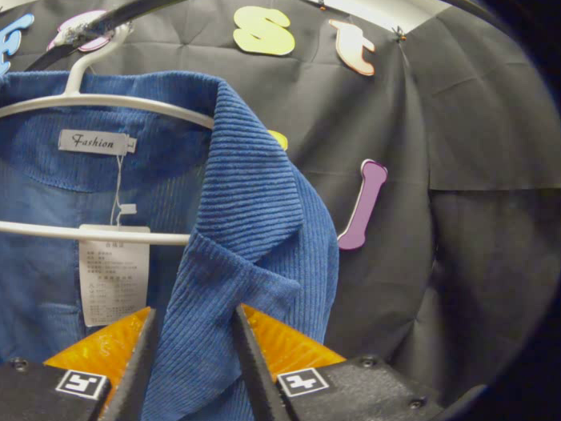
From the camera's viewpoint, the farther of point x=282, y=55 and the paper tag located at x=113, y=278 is point x=282, y=55.
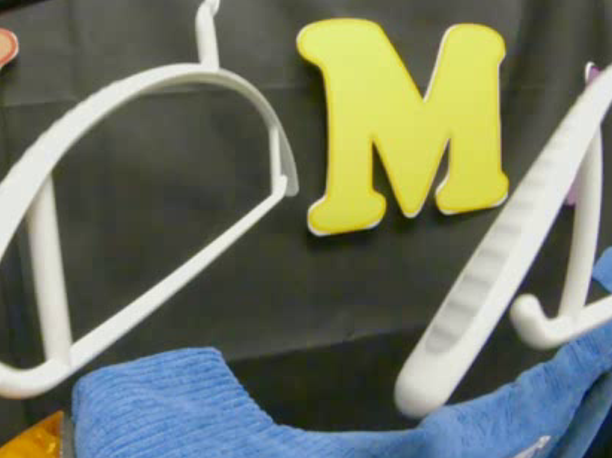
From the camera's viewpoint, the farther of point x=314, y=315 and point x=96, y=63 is point x=314, y=315.
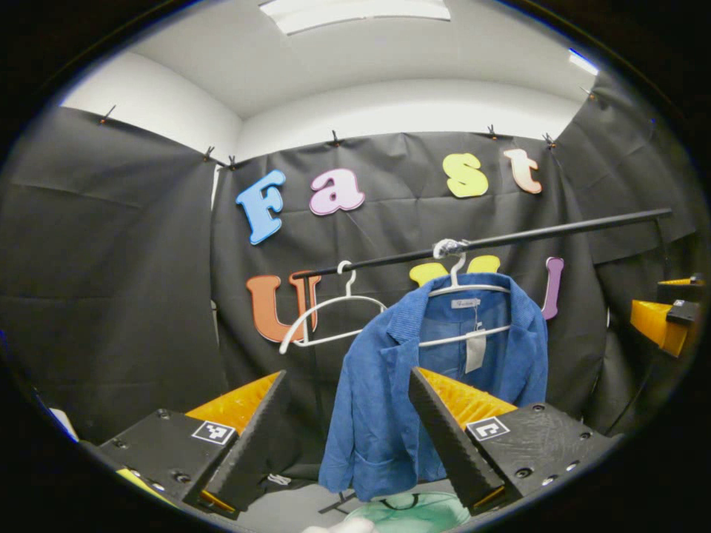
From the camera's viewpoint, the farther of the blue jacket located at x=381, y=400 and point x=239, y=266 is point x=239, y=266.
